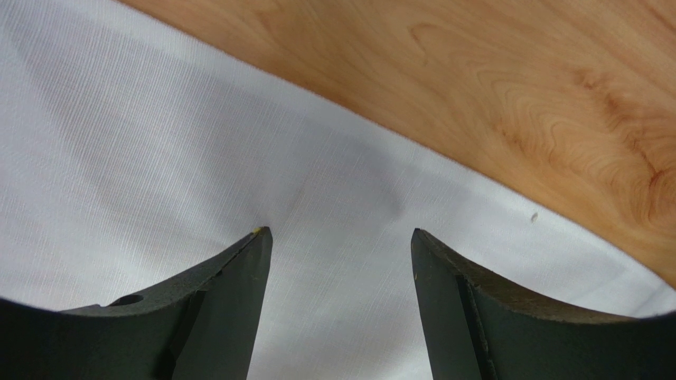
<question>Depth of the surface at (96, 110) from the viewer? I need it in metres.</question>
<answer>0.123</answer>
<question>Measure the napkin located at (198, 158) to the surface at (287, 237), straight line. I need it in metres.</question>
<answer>0.051</answer>
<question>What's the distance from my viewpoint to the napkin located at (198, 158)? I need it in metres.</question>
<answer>0.136</answer>
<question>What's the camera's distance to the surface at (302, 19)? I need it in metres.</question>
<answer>0.126</answer>
